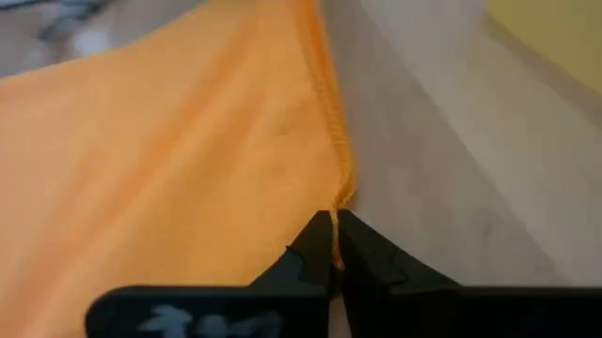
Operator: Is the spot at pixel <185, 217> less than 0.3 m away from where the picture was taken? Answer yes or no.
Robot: yes
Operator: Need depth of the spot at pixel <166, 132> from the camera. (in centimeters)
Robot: It's 16.9 cm away.
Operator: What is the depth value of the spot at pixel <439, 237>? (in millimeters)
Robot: That's 110 mm.
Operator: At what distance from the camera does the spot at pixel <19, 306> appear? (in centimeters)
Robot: That's 13.2 cm.
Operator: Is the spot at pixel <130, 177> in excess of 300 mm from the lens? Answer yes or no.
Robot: no
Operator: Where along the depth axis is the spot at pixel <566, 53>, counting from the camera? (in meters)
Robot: 0.125 m or so.
